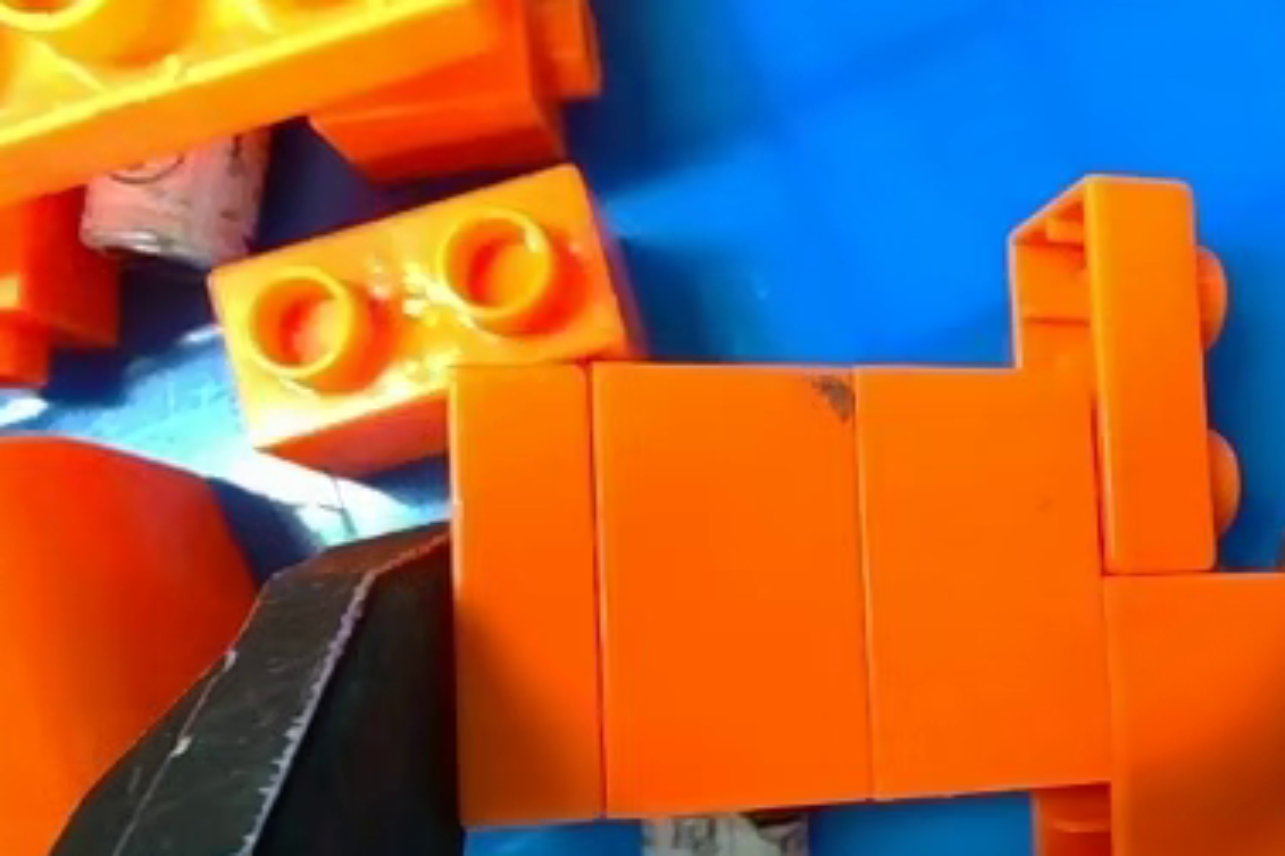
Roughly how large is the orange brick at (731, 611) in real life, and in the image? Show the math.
True span: about 3.1 cm
Edges: (723, 369), (739, 808)
Span in pixels = sqrt((739 - 723)^2 + (808 - 369)^2) = 439 px
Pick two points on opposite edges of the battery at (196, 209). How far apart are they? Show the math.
True span: about 1.4 cm
Edges: (85, 241), (259, 192)
Span in pixels = sqrt((259 - 85)^2 + (241 - 192)^2) = 181 px
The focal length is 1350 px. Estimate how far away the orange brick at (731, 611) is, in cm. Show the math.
Distance = focal length * true span / span in pixels = 1350 * 3.1 / 439 = 9.5 cm
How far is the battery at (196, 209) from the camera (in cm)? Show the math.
Distance = focal length * true span / span in pixels = 1350 * 1.4 / 181 = 10.4 cm
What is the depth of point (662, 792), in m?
0.093
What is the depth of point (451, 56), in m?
0.100
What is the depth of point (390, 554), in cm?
9.1
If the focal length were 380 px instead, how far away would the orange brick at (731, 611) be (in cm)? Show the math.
Distance = focal length * true span / span in pixels = 380 * 3.1 / 439 = 2.7 cm
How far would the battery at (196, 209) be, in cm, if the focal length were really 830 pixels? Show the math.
Distance = focal length * true span / span in pixels = 830 * 1.4 / 181 = 6.4 cm
